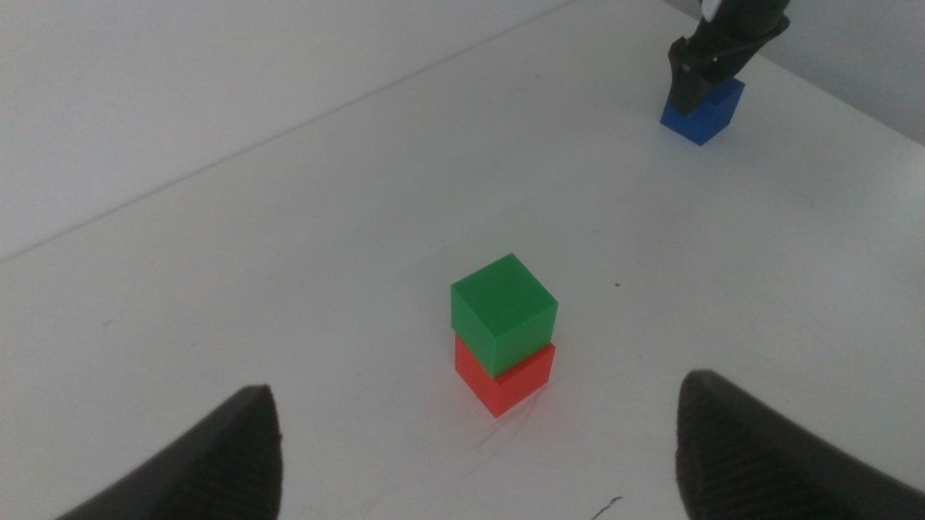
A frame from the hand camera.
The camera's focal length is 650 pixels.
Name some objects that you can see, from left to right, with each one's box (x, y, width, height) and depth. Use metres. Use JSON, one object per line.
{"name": "green cube", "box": [451, 254, 107, 124], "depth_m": 0.402}
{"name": "red cube", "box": [455, 335, 100, 82], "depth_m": 0.448}

